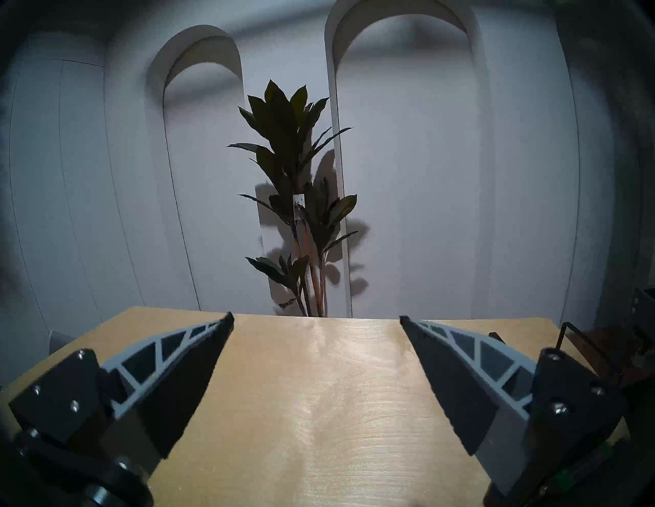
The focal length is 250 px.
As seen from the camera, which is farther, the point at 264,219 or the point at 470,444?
the point at 264,219

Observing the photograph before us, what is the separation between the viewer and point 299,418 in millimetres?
343

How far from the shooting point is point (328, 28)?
1169mm

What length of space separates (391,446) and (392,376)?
129mm

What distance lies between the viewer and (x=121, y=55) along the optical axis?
54.80 inches

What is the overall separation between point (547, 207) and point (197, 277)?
7.902ft

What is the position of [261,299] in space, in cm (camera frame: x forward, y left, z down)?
(190.0, 46.4, 36.4)

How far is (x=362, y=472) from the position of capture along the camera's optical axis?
0.838ft

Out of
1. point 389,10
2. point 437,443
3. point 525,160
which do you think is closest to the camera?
point 437,443

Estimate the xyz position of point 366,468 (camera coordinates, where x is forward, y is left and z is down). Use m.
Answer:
(0.260, -0.054, 0.258)

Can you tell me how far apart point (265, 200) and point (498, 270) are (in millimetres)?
1369

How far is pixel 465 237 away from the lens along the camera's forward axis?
1.42 metres

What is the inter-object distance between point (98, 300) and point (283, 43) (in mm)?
2068

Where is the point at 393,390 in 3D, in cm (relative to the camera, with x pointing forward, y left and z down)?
(37.4, -11.4, 22.0)

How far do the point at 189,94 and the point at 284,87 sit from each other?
0.84m

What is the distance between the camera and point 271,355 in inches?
19.29

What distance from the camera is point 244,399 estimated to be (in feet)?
1.26

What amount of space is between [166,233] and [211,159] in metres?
0.64

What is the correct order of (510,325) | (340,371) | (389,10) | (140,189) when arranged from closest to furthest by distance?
(340,371) → (510,325) → (389,10) → (140,189)

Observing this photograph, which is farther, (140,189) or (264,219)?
(140,189)

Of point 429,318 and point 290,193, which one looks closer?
point 290,193

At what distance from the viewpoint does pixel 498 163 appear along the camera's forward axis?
1.12m

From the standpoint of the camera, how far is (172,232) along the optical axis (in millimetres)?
1811
